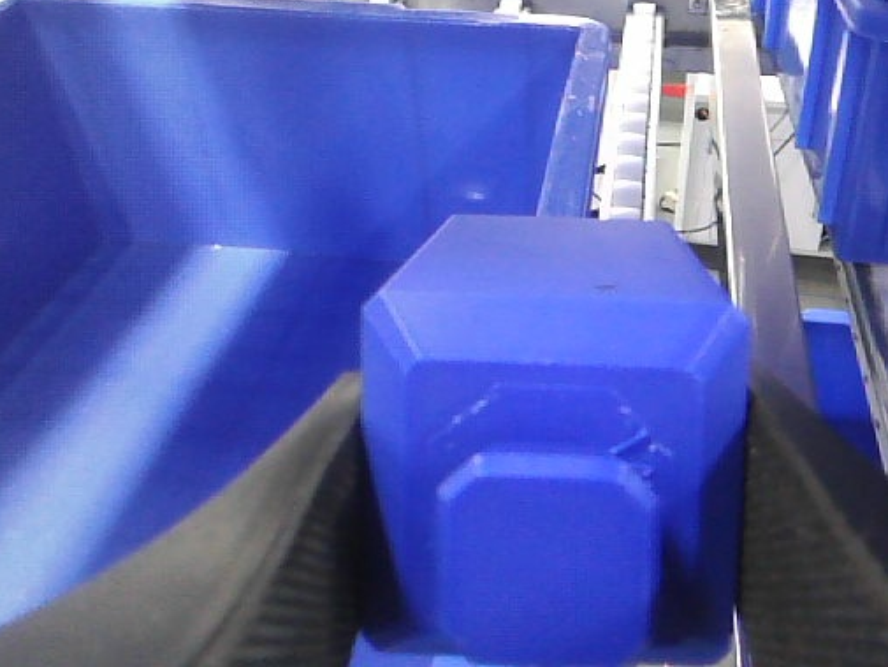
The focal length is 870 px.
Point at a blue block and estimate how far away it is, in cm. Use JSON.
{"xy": [556, 363], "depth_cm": 8.6}
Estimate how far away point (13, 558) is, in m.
0.389
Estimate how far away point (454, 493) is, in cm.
8.7
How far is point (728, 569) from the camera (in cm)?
10.4
